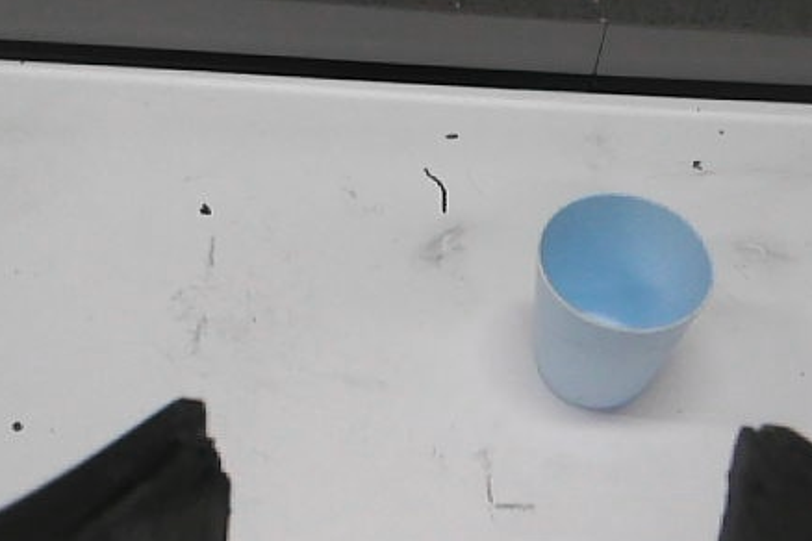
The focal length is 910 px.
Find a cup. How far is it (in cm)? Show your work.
Position in the image: (623, 282)
Edges: (616, 406), (628, 195)
Apparent size = √((628 − 616)² + (406 − 195)²) = 211 px
True size ≈ 9.8 cm
Distance from the camera = focal length × true size / apparent size = 910 × 9.8 / 211 = 42.3 cm
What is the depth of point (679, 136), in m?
0.552
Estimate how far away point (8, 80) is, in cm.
53.1
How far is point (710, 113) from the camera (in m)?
0.568
